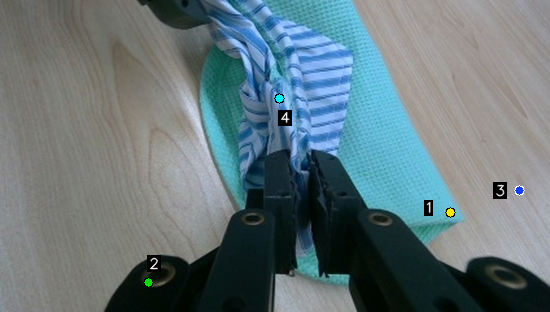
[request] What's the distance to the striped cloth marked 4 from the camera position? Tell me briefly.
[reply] Looks like 4.0 in.
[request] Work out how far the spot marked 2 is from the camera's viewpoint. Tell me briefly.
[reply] Close to 2.1 in.
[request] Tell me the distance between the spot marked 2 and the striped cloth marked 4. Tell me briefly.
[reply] Looks like 2.8 in.
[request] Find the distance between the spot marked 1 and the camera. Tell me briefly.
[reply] Depth: 5.9 in.
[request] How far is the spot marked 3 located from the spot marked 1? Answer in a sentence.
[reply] It comes to 3.9 in.
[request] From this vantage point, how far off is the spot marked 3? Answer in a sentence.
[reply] That's 7.9 in.
